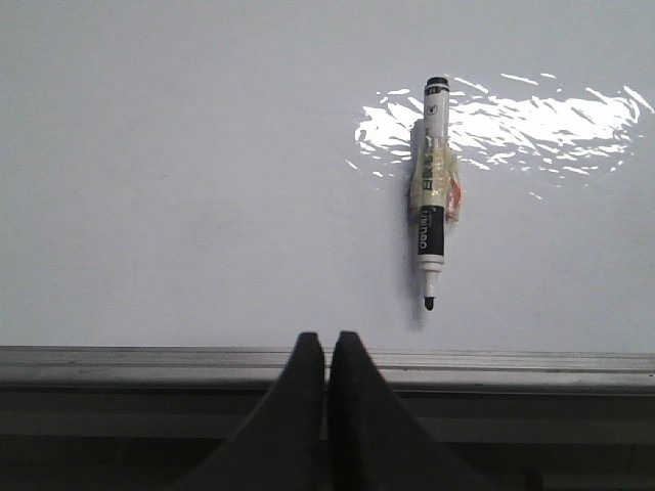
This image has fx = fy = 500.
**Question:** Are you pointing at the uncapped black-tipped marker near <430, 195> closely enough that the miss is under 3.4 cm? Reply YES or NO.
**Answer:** NO

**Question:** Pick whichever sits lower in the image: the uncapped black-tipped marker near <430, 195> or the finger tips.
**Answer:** The finger tips are lower in the image.

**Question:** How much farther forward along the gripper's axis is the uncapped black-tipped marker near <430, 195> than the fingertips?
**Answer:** 170 mm in the pointing direction.

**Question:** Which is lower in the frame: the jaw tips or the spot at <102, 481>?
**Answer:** The spot at <102, 481> is lower in the frame.

